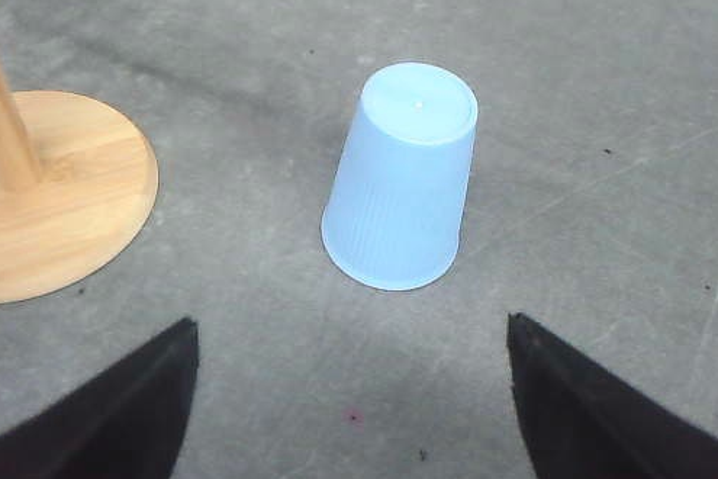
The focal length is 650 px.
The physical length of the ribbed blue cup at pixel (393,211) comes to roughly 13 centimetres.
